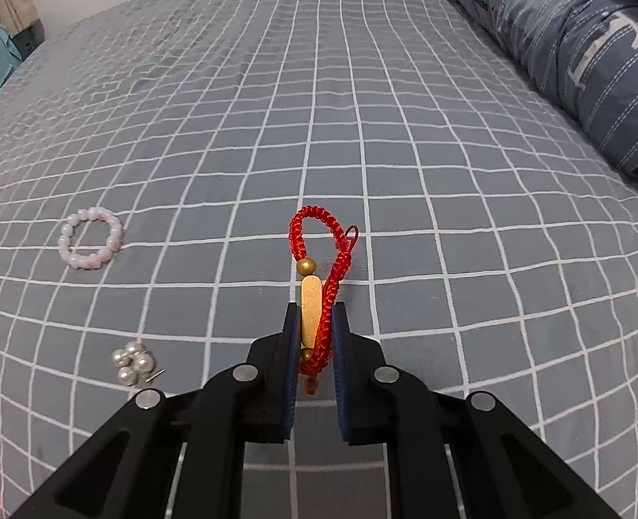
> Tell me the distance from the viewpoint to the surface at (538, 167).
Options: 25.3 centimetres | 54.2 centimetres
25.3 centimetres
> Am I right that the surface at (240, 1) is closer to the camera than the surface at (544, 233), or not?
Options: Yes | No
No
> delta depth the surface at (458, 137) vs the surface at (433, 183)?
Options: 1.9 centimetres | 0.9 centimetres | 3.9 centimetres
3.9 centimetres
